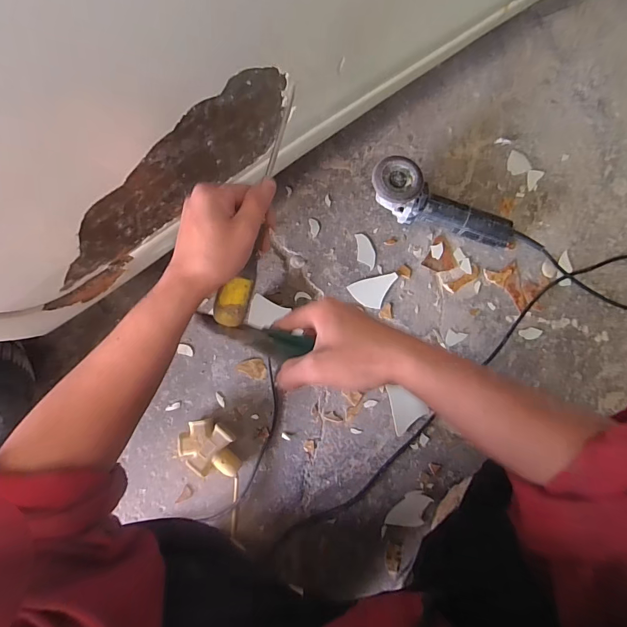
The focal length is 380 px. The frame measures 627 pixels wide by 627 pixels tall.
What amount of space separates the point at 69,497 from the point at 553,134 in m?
0.994

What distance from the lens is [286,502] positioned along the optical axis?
0.663 metres

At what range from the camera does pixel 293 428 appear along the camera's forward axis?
2.253 feet

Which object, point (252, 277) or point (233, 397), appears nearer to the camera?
point (252, 277)

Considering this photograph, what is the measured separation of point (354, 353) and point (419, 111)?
0.722 meters

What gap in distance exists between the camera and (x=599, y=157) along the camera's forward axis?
2.556 ft

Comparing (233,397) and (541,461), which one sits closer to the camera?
(541,461)

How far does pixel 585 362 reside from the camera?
70.8 cm

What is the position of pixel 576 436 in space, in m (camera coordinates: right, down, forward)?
(0.171, 0.080, 0.246)

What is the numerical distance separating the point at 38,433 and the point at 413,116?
840mm

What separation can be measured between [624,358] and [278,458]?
67.1 centimetres

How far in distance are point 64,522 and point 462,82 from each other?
0.989 m

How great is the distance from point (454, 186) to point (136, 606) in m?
0.803

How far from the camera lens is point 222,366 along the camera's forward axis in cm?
71.0

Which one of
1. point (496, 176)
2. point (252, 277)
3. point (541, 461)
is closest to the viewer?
point (541, 461)

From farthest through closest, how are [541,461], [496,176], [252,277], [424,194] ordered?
[496,176] → [424,194] → [252,277] → [541,461]

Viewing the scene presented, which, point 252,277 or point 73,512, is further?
point 252,277

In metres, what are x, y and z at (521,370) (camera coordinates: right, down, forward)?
(0.388, 0.107, 0.708)

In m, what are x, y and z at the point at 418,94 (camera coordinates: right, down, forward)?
(0.225, -0.470, 0.813)

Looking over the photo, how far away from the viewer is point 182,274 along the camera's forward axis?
0.308m

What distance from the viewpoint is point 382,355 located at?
0.278m

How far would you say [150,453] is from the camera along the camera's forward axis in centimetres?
68.2

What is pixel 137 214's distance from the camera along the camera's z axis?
1.213 ft
